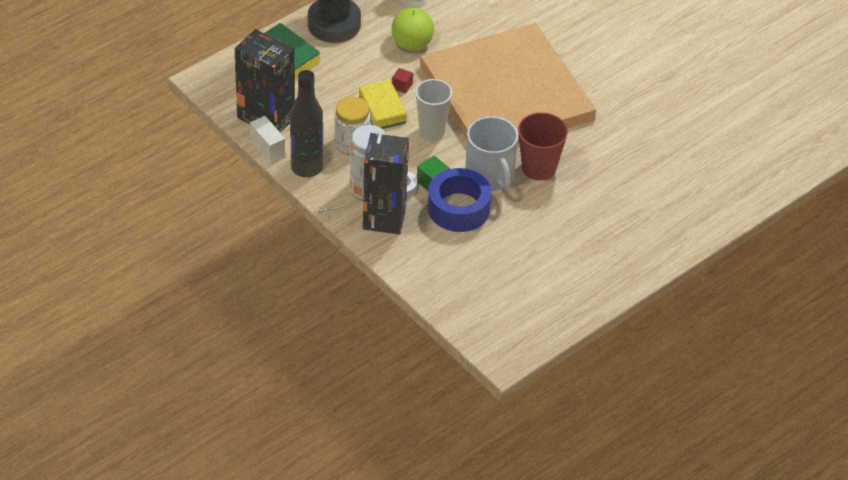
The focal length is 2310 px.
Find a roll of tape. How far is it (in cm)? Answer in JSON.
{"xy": [459, 214], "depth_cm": 413.5}
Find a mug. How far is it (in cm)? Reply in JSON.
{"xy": [492, 150], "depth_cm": 428.8}
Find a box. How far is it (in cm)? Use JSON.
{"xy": [264, 79], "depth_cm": 421.5}
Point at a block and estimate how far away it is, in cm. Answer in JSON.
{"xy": [402, 80], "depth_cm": 438.1}
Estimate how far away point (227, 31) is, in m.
5.602
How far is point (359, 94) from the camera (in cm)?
437.9
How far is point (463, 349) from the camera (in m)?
3.989
